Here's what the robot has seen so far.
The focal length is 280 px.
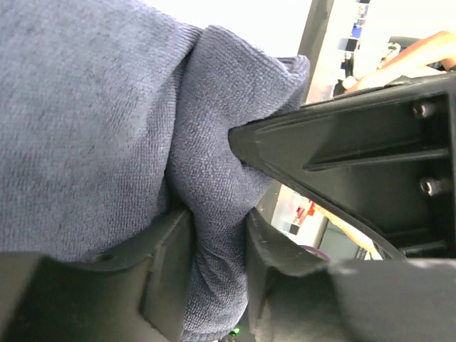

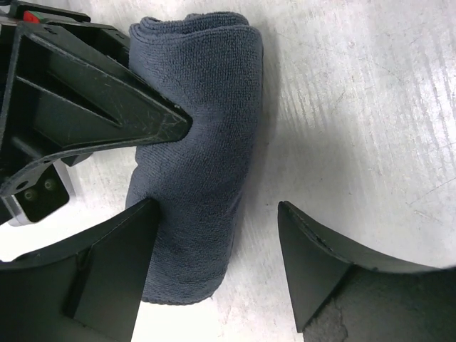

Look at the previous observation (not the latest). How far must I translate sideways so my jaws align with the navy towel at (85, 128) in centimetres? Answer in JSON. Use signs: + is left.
{"left_cm": 3.7}
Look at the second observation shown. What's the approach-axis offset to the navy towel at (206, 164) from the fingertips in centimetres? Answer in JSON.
{"value_cm": 0.7}
